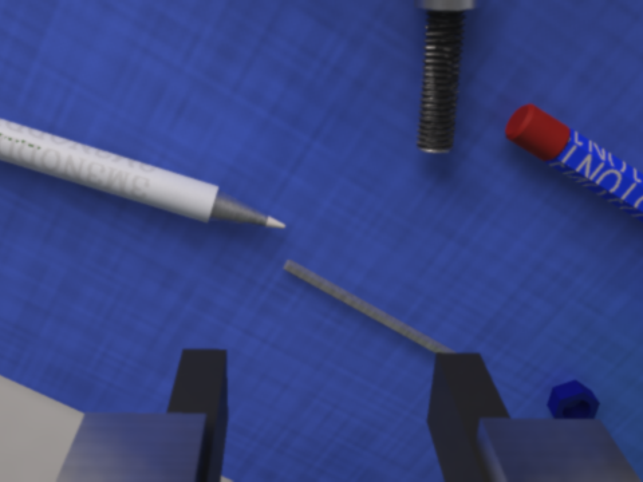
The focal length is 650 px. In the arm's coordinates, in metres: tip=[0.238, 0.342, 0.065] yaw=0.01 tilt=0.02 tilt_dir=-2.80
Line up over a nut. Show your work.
Nut: pixel (568, 395)
Going straight down, the gripper lands at: (319, 240)
Offset right in the picture ≈ 0.081 m
Offset up in the picture ≈ -0.049 m
Picture right, in the arm's axes = (cos(yaw), sin(yaw)) = (cos(0.01), sin(0.01)) = (1.000, 0.010)
Picture up, in the arm's axes = (-sin(yaw), cos(yaw)) = (-0.010, 1.000)
Move = offset right × picture right + offset up × picture up = 0.081 × (1.000, 0.010) + (-0.049) × (-0.010, 1.000) = (0.081, -0.048) m
New position = tip + move = (0.238, 0.342) + (0.081, -0.048) = (0.319, 0.294) m
Distance to move = √(0.081² + (-0.048)²) = 0.094 m
Lined up before moving (within 0.02 m)? 0.094 ≥ 0.02, so no
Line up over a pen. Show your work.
Pen: pixel (51, 154)
Going straight down, the gripper lands at: (319, 240)
Offset right in the picture ≈ -0.072 m
Offset up in the picture ≈ 0.028 m
Picture right, in the arm's axes = (cos(yaw), sin(yaw)) = (cos(0.01), sin(0.01)) = (1.000, 0.010)
Picture up, in the arm's axes = (-sin(yaw), cos(yaw)) = (-0.010, 1.000)
Move = offset right × picture right + offset up × picture up = -0.072 × (1.000, 0.010) + 0.028 × (-0.010, 1.000) = (-0.072, 0.027) m
New position = tip + move = (0.238, 0.342) + (-0.072, 0.027) = (0.166, 0.369) m
Distance to move = √((-0.072)² + 0.027²) = 0.077 m
Lined up before moving (within 0.02 m)? 0.077 ≥ 0.02, so no
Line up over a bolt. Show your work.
Bolt: pixel (441, 72)
Going straight down, the gripper lands at: (319, 240)
Offset right in the picture ≈ 0.028 m
Offset up in the picture ≈ 0.051 m
Picture right, in the arm's axes = (cos(yaw), sin(yaw)) = (cos(0.01), sin(0.01)) = (1.000, 0.010)
Picture up, in the arm's axes = (-sin(yaw), cos(yaw)) = (-0.010, 1.000)
Move = offset right × picture right + offset up × picture up = 0.028 × (1.000, 0.010) + 0.051 × (-0.010, 1.000) = (0.027, 0.051) m
New position = tip + move = (0.238, 0.342) + (0.027, 0.051) = (0.265, 0.393) m
Distance to move = √(0.027² + 0.051²) = 0.058 m
Lined up before moving (within 0.02 m)? 0.058 ≥ 0.02, so no
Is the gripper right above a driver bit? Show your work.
Driver bit: pixel (363, 307)
Going straight down, the gripper lands at: (319, 240)
Offset right in the picture ≈ 0.014 m
Offset up in the picture ≈ -0.020 m
Picture right, in the arm's axes = (cos(yaw), sin(yaw)) = (cos(0.01), sin(0.01)) = (1.000, 0.010)
Picture up, in the arm's axes = (-sin(yaw), cos(yaw)) = (-0.010, 1.000)
Move = offset right × picture right + offset up × picture up = 0.014 × (1.000, 0.010) + (-0.020) × (-0.010, 1.000) = (0.014, -0.020) m
New position = tip + move = (0.238, 0.342) + (0.014, -0.020) = (0.252, 0.322) m
Distance to move = √(0.014² + (-0.020)²) = 0.024 m
Lined up (within 0.02 m)? 0.024 ≥ 0.02, so no
